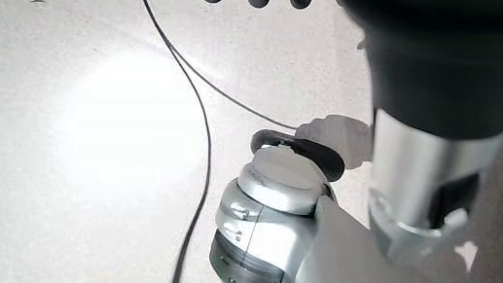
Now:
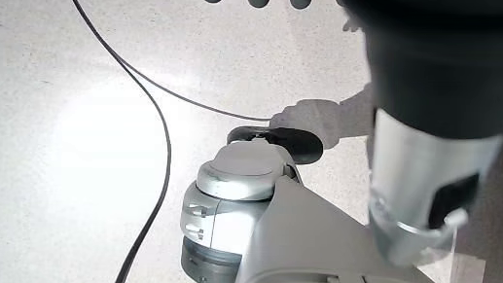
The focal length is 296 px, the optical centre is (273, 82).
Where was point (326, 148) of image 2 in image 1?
[347, 169]
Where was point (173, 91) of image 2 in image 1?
[212, 83]
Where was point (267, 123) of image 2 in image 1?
[293, 132]
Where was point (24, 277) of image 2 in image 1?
[38, 229]
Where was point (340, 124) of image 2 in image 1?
[366, 148]
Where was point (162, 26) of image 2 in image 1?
[212, 18]
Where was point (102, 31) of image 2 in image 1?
[157, 13]
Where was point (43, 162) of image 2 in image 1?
[77, 124]
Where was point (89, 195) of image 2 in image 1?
[112, 165]
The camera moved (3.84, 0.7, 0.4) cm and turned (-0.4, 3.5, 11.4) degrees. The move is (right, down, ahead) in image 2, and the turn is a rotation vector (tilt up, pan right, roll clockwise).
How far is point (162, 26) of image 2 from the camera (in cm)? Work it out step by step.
Match in image 1: (212, 18)
Lens distortion: small
Without the rotation = (212, 18) rotated by (0.4, -3.5, -11.4) degrees = (181, 30)
Disparity in x = 181 - 162 = 19 px
Pixels from centre = 181 - 273 = -92 px
Depth = (focal length * move right - pixels from centre * move ahead) / disparity = (296 * 3.84 - (-92) * 0.4) / 19 = (1136.64 - (-36.8)) / 19 = 1173.44 / 19 = 61.8 cm
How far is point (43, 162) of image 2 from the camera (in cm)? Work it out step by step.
Match in image 1: (77, 124)
Lens distortion: small
Without the rotation = (77, 124) rotated by (0.4, -3.5, -11.4) degrees = (63, 165)
Disparity in x = 63 - 43 = 20 px
Pixels from centre = 63 - 273 = -210 px
Depth = (focal length * move right - pixels from centre * move ahead) / disparity = (296 * 3.84 - (-210) * 0.4) / 20 = (1136.64 - (-84)) / 20 = 1220.64 / 20 = 61.0 cm
